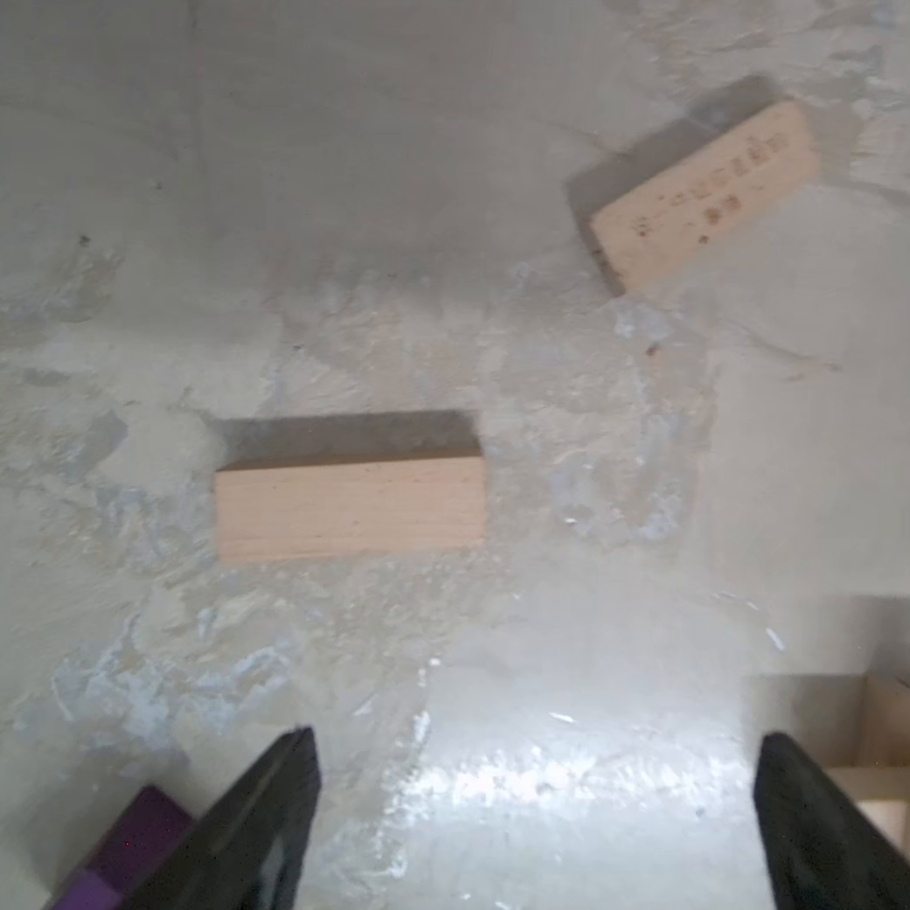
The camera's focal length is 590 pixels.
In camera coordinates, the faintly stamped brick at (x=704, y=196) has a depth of 0.179 m.
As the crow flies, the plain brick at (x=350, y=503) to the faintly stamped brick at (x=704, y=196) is 0.135 m.
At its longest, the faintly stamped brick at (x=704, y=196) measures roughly 0.075 m.
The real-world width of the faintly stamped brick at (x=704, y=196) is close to 0.025 m.
